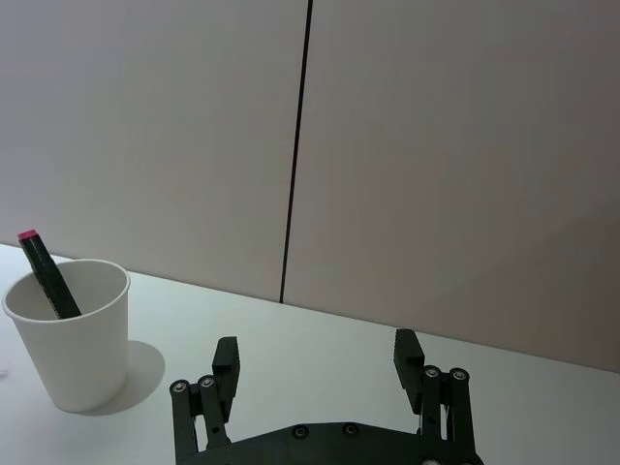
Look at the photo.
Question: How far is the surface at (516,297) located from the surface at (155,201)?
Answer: The distance is about 451 mm.

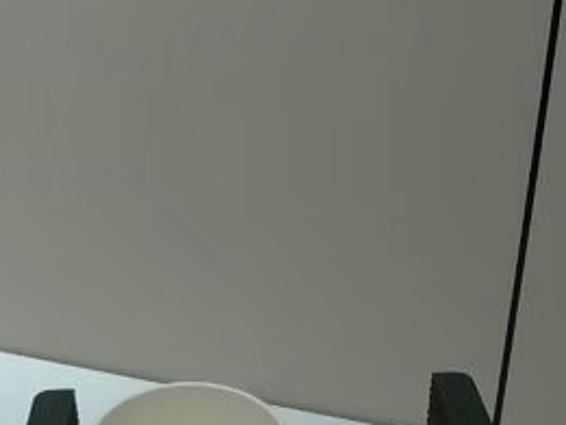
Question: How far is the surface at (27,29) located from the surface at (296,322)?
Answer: The distance is about 255 mm.

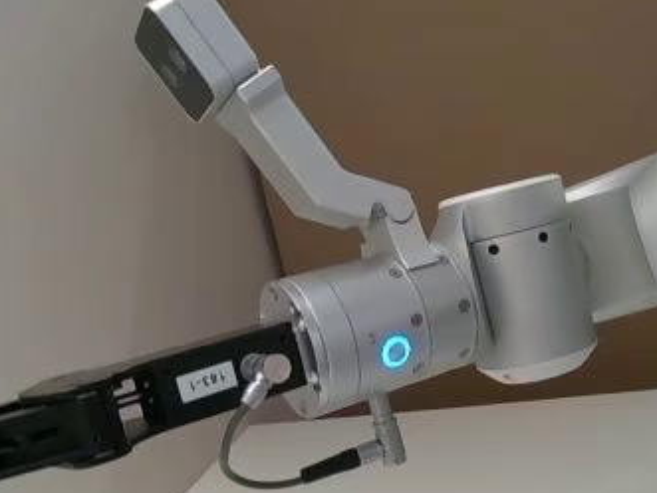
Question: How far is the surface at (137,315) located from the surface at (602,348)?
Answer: The distance is about 465 mm.

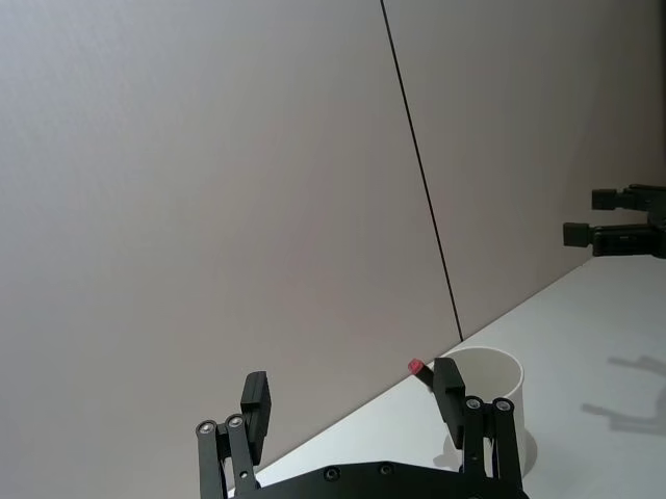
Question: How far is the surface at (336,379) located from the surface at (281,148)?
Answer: The distance is about 303 mm.

